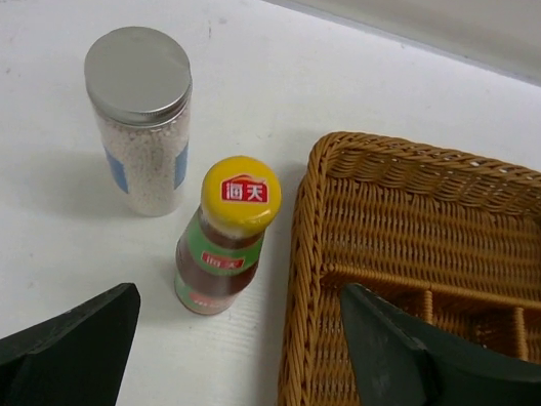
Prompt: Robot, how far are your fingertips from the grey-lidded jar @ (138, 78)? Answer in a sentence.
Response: I'd put it at 0.139 metres.

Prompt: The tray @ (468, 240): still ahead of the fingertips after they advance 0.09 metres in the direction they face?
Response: Yes.

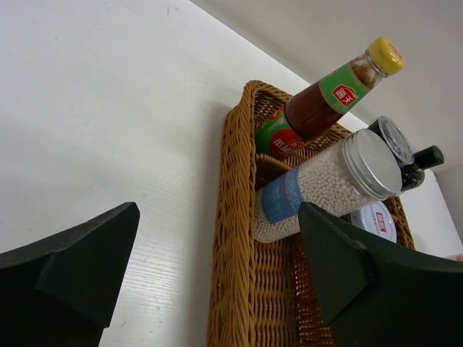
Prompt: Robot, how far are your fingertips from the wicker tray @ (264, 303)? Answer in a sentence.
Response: I'd put it at 0.177 metres.

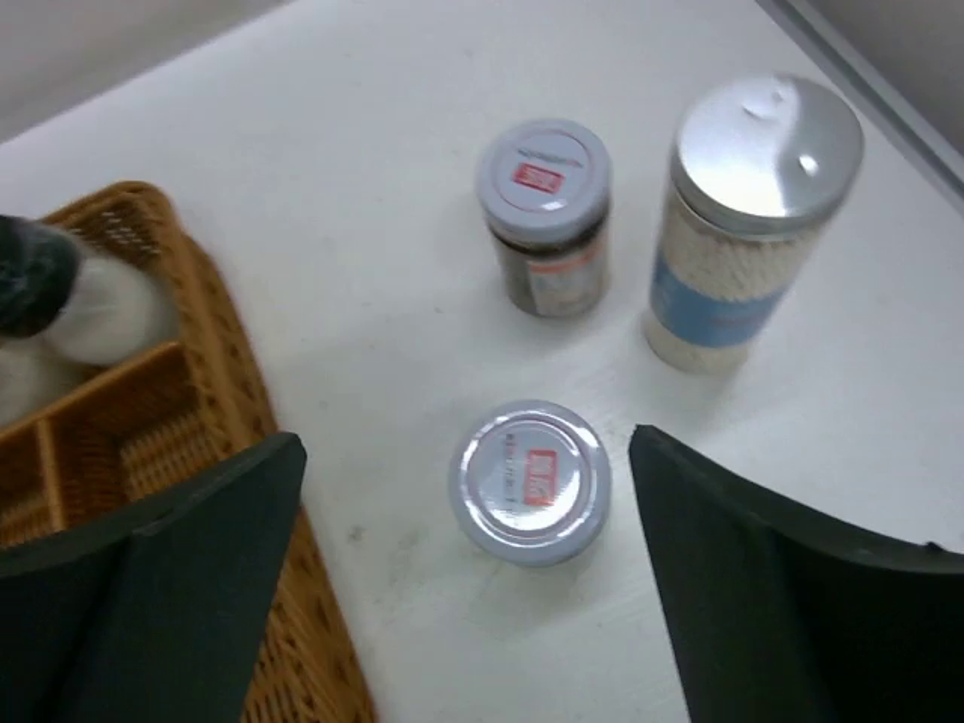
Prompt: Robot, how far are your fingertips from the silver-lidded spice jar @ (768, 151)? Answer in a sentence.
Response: I'd put it at 0.135 metres.

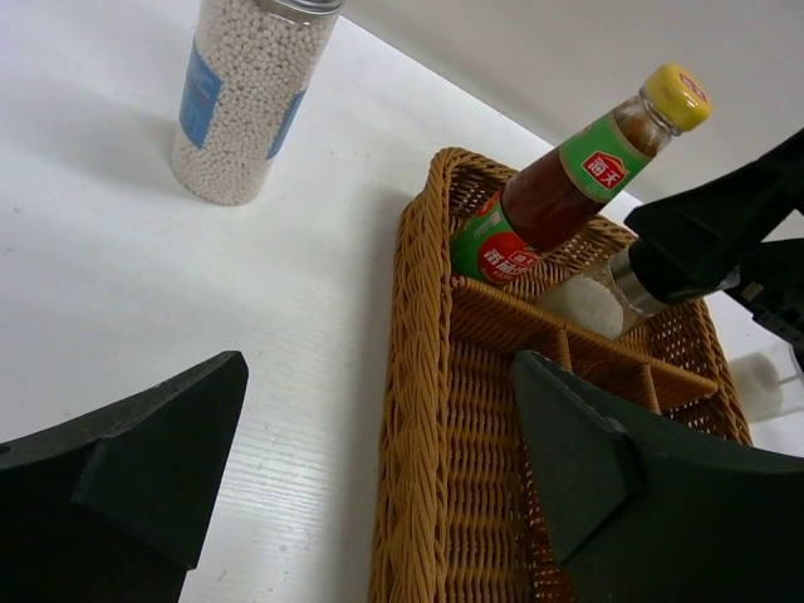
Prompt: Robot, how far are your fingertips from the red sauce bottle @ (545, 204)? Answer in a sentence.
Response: I'd put it at 0.174 metres.

